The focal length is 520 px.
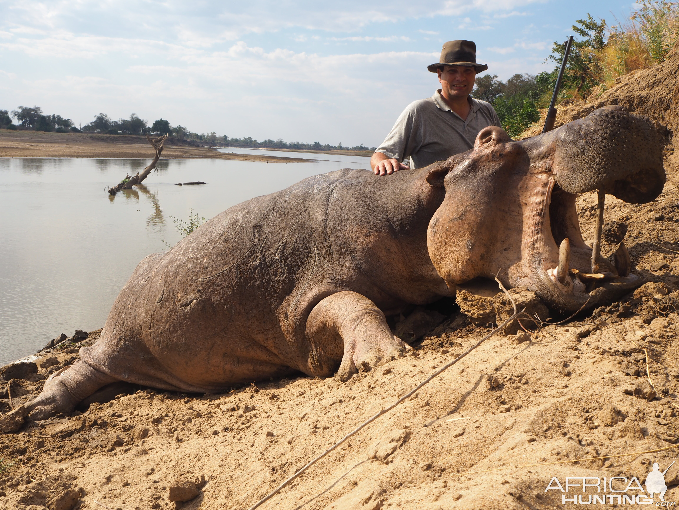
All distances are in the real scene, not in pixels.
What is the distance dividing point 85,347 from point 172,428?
1823mm

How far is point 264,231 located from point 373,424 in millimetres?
2046

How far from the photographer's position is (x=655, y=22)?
29.5ft

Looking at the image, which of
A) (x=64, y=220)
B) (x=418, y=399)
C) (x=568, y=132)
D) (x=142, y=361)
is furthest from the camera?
(x=64, y=220)

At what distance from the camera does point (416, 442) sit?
1.97 meters

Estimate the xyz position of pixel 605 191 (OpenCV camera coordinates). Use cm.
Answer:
(143, -34, 282)

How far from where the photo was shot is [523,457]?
1.71 metres

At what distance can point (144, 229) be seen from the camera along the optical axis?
15.3 m

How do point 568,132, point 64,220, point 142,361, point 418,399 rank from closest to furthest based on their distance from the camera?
point 418,399, point 568,132, point 142,361, point 64,220

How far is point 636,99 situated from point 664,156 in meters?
1.08

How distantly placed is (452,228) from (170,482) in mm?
2042

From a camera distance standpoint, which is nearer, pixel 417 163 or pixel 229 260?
pixel 229 260

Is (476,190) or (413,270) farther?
(413,270)

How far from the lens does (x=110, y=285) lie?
9.52 metres

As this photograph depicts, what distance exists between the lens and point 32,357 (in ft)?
19.9

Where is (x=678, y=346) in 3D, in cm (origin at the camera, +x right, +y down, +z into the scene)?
(143, 39, 221)

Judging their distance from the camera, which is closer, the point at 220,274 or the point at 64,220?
the point at 220,274

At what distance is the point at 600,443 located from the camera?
1696 millimetres

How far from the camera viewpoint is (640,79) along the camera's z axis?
6480 millimetres

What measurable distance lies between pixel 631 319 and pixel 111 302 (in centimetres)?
789

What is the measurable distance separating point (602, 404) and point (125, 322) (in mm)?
3827

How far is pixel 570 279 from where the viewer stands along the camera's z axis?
2736 millimetres

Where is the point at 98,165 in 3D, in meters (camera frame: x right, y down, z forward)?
(-18.45, -6.86, 40.19)
